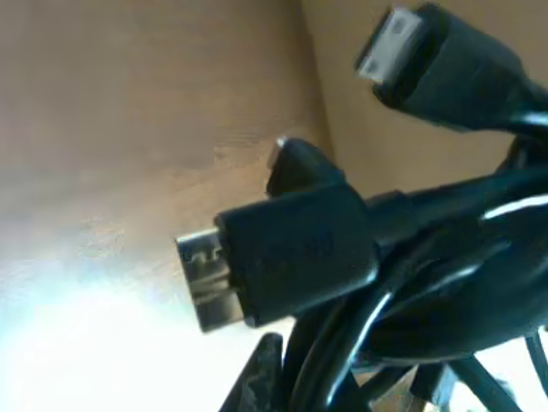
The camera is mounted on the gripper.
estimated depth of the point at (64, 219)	35.6cm
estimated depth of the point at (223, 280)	7.7cm
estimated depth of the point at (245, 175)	58.6cm
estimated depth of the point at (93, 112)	39.1cm
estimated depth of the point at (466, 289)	9.0cm
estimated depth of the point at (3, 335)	30.8cm
